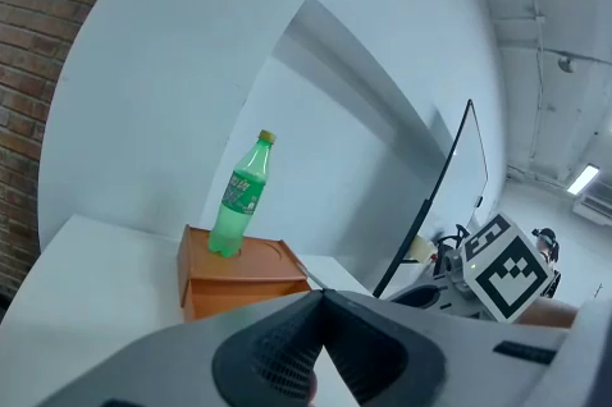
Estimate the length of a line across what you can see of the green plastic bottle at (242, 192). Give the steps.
Real size ≈ 5.8 cm
Edge pixels: (227, 186), (259, 199)
Size in the image = √((259 − 227)² + (199 − 186)²) = 35 px
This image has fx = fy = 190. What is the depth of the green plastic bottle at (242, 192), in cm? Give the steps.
Distance = focal length × real size ÷ size in the image = 190 × 5.8 ÷ 35 = 31.5 cm
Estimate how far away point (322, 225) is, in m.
0.920
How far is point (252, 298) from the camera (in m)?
0.343
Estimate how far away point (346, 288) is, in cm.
56.4
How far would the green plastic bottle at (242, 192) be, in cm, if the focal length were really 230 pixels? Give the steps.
Distance = focal length × real size ÷ size in the image = 230 × 5.8 ÷ 35 = 38.1 cm
